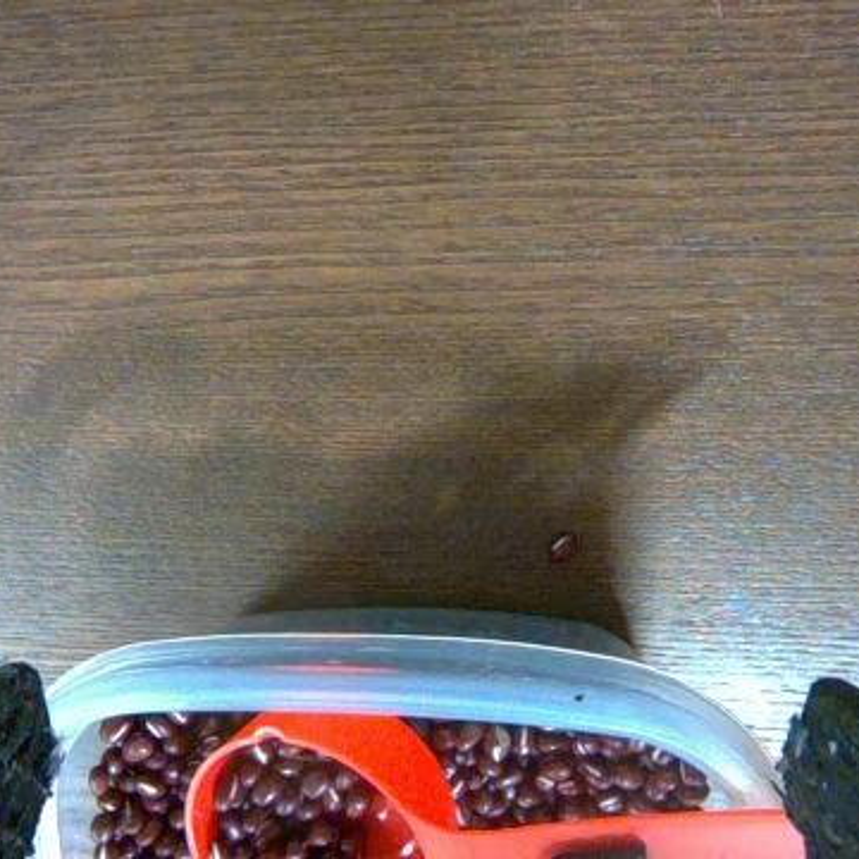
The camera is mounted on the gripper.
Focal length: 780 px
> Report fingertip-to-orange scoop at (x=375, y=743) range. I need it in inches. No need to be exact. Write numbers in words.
Three inches.
